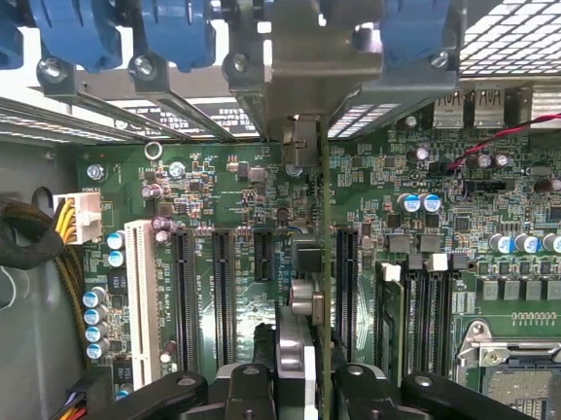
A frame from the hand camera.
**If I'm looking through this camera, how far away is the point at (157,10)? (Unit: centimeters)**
6.6 cm.

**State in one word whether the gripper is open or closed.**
Closed

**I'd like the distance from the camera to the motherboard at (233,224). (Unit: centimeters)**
19.3 cm.

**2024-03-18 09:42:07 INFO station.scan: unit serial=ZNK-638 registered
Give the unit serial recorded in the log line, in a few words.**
ZNK-638

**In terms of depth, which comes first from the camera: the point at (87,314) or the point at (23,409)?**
The point at (23,409).

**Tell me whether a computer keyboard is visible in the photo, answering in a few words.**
No, there isn't one.

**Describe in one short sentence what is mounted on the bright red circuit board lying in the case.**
The circuit board in the case is green, not red, and it carries slots, capacitors and connectors.

